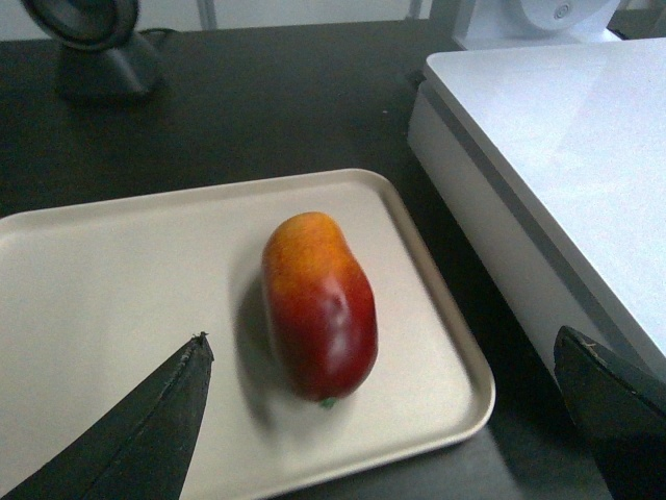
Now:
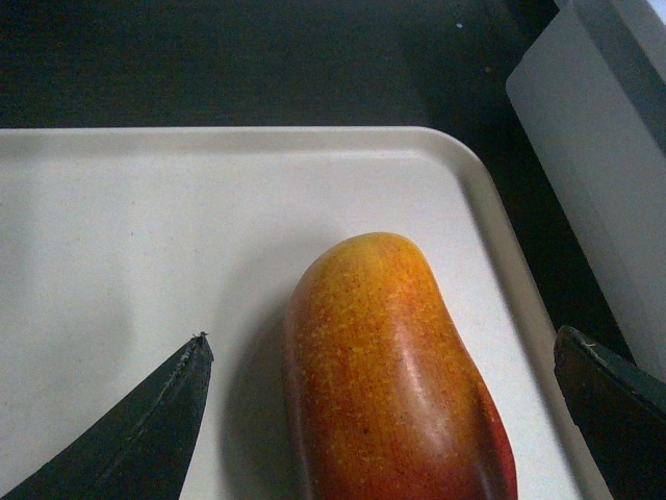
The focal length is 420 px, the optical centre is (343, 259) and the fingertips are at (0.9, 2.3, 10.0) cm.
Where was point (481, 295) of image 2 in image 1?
[393, 255]
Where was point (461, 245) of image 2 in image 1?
[380, 231]
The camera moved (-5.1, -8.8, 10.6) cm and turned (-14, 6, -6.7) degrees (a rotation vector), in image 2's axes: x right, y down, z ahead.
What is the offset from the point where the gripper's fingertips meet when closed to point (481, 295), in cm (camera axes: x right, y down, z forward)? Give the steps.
Same point in image 1: (393, 255)
Lens distortion: small
Without the rotation = (393, 255) rotated by (14, -6, 6.7) degrees = (356, 154)
Disparity in y = 154 - 295 = -141 px
Pixels from centre = 154 - 259 = -105 px
Depth = (focal length * move down - pixels from centre * move ahead) / disparity = (420 * (-8.8) - (-105) * 10.6) / (-141) = (-3696 - (-1113)) / (-141) = -2583 / (-141) = 18.3 cm
Right of the camera = (x - centre x) * depth / focal length = (481 - 343) * 18.3 / 420 = 6.0 cm
Down from the camera = (y - centre y) * depth / focal length = (295 - 259) * 18.3 / 420 = 1.6 cm
Offset = (right, down, depth) - fingertips = (6.0, 1.6, 18.3) - (0.9, 2.3, 10.0) = (5.1, -0.7, 8.3) cm
Between the fingers? no
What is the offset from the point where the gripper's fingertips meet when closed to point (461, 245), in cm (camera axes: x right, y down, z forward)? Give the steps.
Same point in image 1: (380, 231)
Lens distortion: small
Without the rotation = (380, 231) rotated by (14, -6, 6.7) degrees = (346, 127)
Disparity in y = 127 - 245 = -118 px
Pixels from centre = 127 - 259 = -132 px
Depth = (focal length * move down - pixels from centre * move ahead) / disparity = (420 * (-8.8) - (-132) * 10.6) / (-118) = (-3696 - (-1399.2)) / (-118) = -2296.8 / (-118) = 19.5 cm
Right of the camera = (x - centre x) * depth / focal length = (461 - 343) * 19.5 / 420 = 5.5 cm
Down from the camera = (y - centre y) * depth / focal length = (245 - 259) * 19.5 / 420 = -0.7 cm
Offset = (right, down, depth) - fingertips = (5.5, -0.7, 19.5) - (0.9, 2.3, 10.0) = (4.6, -3.0, 9.5) cm
Between the fingers? no
